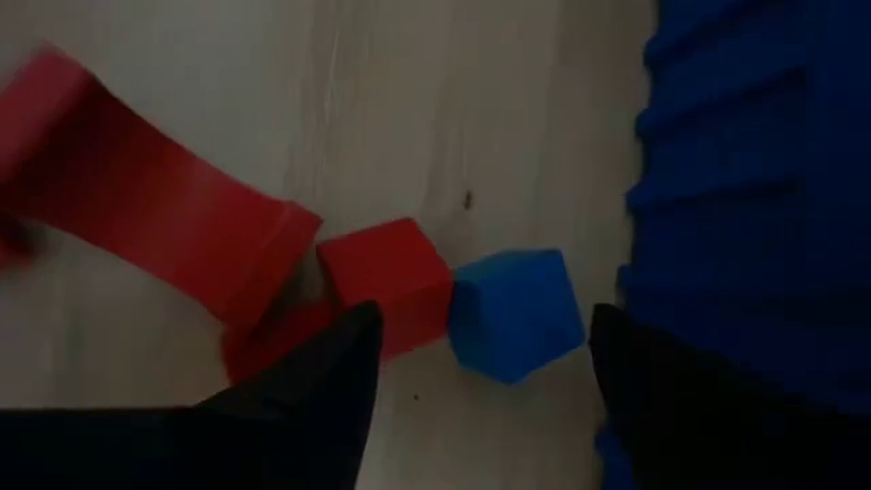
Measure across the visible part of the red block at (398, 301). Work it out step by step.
True span: about 3.8 cm
Edges: (370, 227), (415, 347)
Span in the image = sqrt((415 - 370)^2 + (347 - 227)^2) = 128 px
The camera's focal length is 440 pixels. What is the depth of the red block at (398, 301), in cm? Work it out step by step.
Distance from the camera = focal length * true span / span in the image = 440 * 3.8 / 128 = 13.1 cm
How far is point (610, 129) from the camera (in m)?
0.183
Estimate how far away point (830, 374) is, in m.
0.101
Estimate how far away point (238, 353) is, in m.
0.104
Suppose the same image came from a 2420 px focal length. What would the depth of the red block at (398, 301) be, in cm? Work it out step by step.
Distance from the camera = focal length * true span / span in the image = 2420 * 3.8 / 128 = 71.8 cm
